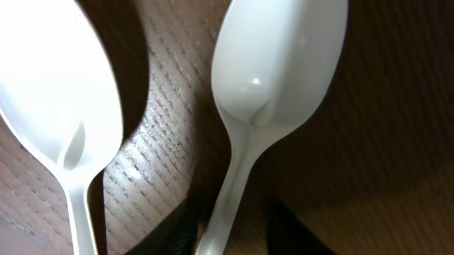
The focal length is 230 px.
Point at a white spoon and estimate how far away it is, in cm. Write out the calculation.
Position in the image: (60, 109)
Endpoints: (9, 127), (122, 127)
Span in the image = 122 − 9 = 113 px
Physical span ≈ 3.5 cm
Distance from the camera = focal length × physical span / span in the image = 230 × 3.5 / 113 = 7.1 cm
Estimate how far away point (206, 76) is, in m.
0.074
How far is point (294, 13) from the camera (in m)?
0.063
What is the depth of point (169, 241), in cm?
6.0
